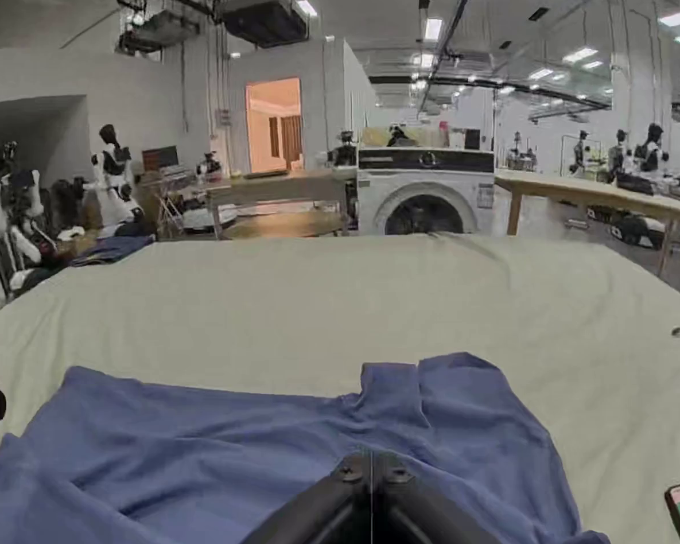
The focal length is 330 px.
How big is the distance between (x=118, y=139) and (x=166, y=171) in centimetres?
104.0

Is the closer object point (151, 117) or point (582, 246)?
point (582, 246)

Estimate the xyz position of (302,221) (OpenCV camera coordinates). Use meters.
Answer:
(-0.234, -0.314, 1.993)

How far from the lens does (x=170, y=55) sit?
5.027m

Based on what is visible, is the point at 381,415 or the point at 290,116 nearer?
the point at 381,415

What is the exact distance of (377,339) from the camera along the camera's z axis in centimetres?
46.1

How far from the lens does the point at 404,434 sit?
27.1 cm

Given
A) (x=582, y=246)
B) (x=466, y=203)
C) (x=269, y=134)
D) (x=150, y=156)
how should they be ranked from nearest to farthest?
(x=582, y=246) < (x=466, y=203) < (x=150, y=156) < (x=269, y=134)

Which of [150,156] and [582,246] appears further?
[150,156]

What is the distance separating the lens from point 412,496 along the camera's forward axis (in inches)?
3.01

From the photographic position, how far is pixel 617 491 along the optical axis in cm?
17.6

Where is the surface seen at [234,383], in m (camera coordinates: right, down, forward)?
(-0.136, 0.138, 0.384)

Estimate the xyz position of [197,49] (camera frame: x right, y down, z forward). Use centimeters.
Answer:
(-277.8, -428.9, 500.5)

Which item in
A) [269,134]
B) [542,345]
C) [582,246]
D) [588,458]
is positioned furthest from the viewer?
[269,134]

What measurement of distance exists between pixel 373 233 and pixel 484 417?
4.007 ft

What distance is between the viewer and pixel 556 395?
0.310 meters

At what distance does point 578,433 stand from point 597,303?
38.0 centimetres

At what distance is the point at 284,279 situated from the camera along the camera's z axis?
708 mm

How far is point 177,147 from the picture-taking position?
221.73 inches

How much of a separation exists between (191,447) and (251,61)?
23.554 ft

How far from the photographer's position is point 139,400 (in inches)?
13.26

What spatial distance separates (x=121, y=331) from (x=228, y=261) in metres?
0.386

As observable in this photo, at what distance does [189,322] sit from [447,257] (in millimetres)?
600
